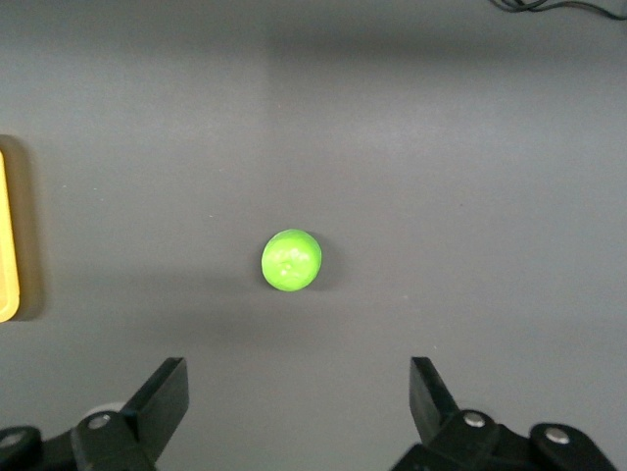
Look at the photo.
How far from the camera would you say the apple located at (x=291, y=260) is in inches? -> Approx. 18.2 inches.
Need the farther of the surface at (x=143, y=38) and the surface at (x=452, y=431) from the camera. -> The surface at (x=143, y=38).
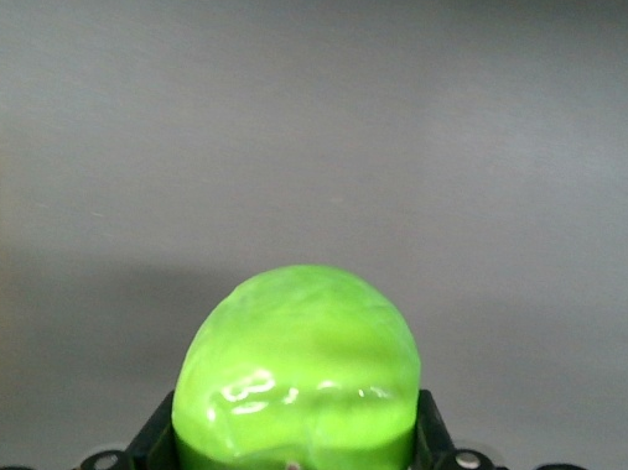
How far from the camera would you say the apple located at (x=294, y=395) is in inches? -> Approx. 5.0 inches.
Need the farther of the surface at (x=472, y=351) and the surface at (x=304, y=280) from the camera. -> The surface at (x=472, y=351).
